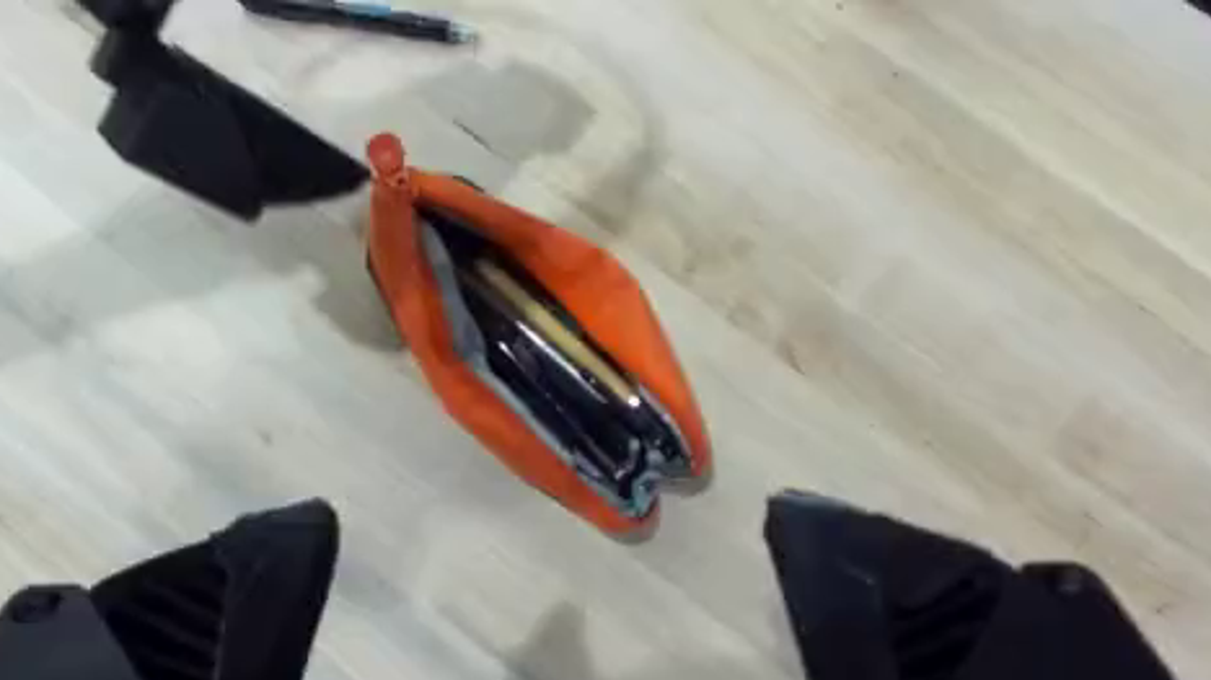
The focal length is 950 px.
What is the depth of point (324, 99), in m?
0.560
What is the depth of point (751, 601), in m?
0.509
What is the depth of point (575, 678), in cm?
50.7
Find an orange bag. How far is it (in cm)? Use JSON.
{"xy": [555, 259], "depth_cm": 45.6}
